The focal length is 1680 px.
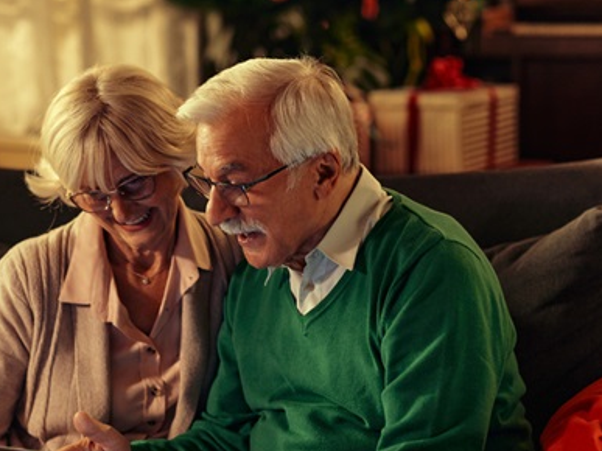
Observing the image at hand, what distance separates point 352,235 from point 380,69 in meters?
3.82

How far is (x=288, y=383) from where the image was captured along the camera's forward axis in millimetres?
2208

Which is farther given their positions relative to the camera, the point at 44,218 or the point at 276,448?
the point at 44,218

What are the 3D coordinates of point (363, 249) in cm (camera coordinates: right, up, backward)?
(8, -3, -216)

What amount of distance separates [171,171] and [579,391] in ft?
2.11

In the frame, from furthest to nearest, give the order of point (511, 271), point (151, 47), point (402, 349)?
1. point (151, 47)
2. point (511, 271)
3. point (402, 349)

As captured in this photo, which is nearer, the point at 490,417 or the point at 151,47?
the point at 490,417

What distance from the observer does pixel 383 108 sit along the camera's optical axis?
556 cm

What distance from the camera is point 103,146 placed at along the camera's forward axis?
2.25 meters

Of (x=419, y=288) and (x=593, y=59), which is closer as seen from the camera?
(x=419, y=288)

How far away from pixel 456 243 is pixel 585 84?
4.27m

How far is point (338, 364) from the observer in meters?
2.14

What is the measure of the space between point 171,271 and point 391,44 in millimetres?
3662

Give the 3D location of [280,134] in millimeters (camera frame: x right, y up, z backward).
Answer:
(-25, 114, -2116)

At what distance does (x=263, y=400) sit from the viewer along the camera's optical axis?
7.36 ft

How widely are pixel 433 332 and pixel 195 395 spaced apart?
0.45m

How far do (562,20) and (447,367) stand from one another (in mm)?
4139

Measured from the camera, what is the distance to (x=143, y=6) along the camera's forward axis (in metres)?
5.71

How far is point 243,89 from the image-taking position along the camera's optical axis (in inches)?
84.0

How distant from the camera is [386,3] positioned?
5680 millimetres

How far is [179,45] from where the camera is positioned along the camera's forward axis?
19.1 feet

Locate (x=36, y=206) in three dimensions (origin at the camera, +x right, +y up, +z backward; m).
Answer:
(-0.44, 0.03, -2.82)

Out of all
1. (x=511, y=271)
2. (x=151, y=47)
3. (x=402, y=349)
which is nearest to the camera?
(x=402, y=349)
